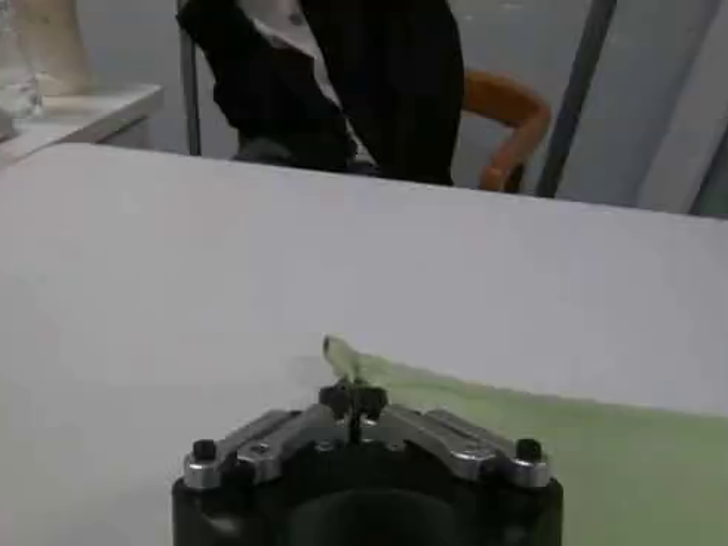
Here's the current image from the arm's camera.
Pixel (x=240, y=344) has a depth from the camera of 0.213 metres.
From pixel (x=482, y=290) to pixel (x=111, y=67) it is 1.856 metres.
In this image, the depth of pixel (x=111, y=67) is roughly 1.668 metres.
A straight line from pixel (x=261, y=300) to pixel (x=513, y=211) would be 0.186 metres long.
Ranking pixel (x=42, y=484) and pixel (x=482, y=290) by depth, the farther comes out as pixel (x=482, y=290).
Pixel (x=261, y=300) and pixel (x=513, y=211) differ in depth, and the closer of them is pixel (x=261, y=300).
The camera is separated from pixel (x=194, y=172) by 0.345 metres.
